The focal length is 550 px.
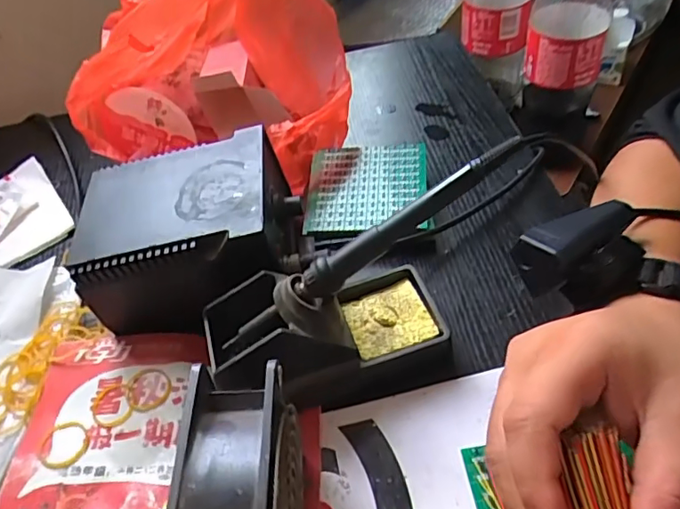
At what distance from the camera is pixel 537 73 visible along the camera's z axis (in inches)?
29.57

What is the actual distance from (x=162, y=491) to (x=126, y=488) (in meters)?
0.02

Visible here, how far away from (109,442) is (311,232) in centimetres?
20.6

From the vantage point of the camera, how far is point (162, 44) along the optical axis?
0.52m

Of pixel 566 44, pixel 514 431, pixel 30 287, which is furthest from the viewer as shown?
pixel 566 44

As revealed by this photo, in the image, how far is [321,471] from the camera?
1.115 feet

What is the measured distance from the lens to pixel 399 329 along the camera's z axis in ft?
1.23

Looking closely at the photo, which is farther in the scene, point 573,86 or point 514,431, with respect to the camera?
point 573,86

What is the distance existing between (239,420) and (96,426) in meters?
0.17

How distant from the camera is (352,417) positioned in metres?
0.36

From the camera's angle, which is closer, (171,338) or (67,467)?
(67,467)

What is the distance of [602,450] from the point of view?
0.21m

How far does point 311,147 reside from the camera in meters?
0.51

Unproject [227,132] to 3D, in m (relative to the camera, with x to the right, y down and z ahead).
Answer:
(-0.118, -0.129, 0.581)

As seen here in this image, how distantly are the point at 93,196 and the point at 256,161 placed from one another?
0.397 feet

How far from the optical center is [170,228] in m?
0.37

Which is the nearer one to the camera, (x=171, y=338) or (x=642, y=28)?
(x=171, y=338)

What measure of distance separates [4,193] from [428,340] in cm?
44.2

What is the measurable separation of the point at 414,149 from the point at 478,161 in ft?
0.59

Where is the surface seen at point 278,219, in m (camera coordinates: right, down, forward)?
(-0.045, -0.026, 0.404)

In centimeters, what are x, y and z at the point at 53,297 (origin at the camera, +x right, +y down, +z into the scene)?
(-23.6, 3.6, 45.6)

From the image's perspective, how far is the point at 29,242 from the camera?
506 mm

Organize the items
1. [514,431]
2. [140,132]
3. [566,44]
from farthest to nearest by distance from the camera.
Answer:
[566,44] → [140,132] → [514,431]
